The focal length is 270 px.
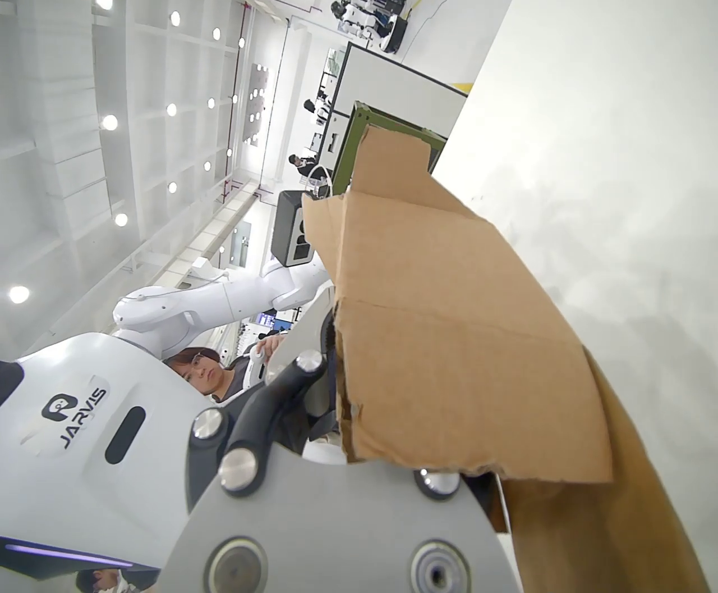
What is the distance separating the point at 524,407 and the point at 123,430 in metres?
0.43

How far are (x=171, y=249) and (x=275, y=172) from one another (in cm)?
300.5

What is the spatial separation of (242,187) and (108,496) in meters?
7.48

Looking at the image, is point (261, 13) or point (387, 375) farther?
point (261, 13)

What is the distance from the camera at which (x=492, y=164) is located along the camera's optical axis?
382 millimetres

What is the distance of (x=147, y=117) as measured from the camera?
14.565 ft

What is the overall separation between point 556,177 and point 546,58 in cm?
18.0

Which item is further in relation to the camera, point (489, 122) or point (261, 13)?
point (261, 13)

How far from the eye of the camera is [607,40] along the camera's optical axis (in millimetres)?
225

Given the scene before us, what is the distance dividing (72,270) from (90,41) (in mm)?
3413

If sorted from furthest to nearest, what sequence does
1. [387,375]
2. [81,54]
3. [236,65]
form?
[236,65] → [81,54] → [387,375]

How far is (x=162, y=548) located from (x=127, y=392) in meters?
0.20

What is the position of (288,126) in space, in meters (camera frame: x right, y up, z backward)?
(-1.437, 3.752, -6.291)

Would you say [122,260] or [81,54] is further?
[122,260]

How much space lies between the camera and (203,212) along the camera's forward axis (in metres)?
6.34

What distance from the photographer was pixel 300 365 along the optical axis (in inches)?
3.18

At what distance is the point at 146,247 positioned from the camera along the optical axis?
5122mm

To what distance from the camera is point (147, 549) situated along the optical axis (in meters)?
0.29

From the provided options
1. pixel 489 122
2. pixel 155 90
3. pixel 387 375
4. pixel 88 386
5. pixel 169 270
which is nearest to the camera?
pixel 387 375

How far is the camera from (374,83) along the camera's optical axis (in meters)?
1.39

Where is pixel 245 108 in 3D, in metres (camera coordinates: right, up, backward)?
(-2.507, 4.268, -6.383)

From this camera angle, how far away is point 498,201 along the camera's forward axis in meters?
0.35

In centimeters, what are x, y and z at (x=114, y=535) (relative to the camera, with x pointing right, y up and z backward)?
(-26.4, -28.7, -26.7)
